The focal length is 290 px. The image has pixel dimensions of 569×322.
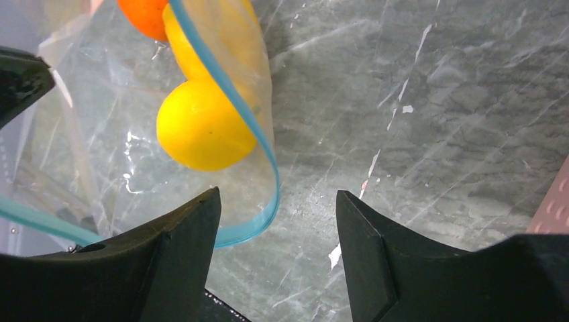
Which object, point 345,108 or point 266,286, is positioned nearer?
point 345,108

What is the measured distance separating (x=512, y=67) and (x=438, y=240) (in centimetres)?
13.3

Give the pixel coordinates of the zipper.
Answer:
[276,177]

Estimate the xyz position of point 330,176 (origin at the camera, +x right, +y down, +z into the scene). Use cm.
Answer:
(3.6, 1.4, 25.6)

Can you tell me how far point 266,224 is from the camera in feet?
0.932

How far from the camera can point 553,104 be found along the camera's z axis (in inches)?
7.39

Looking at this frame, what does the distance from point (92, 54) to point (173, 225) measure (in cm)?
39.6

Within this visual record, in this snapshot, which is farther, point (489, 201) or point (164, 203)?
point (164, 203)

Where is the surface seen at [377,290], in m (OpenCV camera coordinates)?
(0.024, 0.036, 0.079)

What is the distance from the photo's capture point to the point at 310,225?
26.9 cm

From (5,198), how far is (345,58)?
0.609m

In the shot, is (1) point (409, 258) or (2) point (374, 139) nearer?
(1) point (409, 258)

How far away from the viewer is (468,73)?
206mm

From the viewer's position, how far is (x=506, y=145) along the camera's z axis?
0.200 m

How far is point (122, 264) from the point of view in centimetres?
6.3

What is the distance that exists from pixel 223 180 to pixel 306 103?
0.120 meters

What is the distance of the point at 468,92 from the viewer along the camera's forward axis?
207 mm

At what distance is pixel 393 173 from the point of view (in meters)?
0.234
